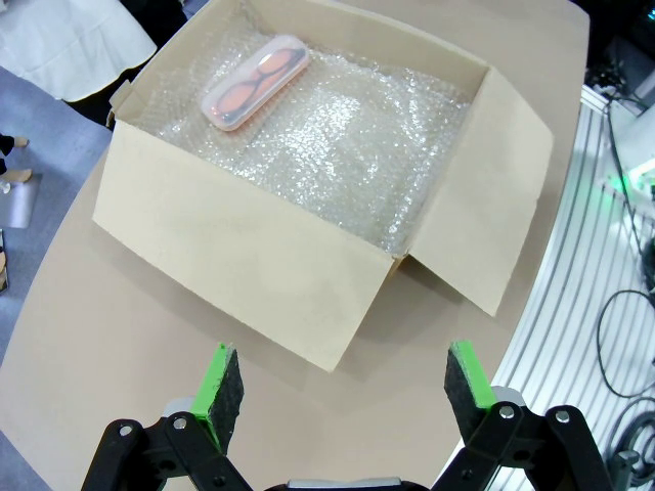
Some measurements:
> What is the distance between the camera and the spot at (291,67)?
44.3 cm from the camera.
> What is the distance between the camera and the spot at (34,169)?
155.3 cm from the camera.
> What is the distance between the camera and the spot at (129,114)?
37.9 cm from the camera.
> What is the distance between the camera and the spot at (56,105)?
165.3 cm from the camera.
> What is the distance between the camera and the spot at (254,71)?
44.6 cm from the camera.
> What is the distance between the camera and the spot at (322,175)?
42.8 cm from the camera.
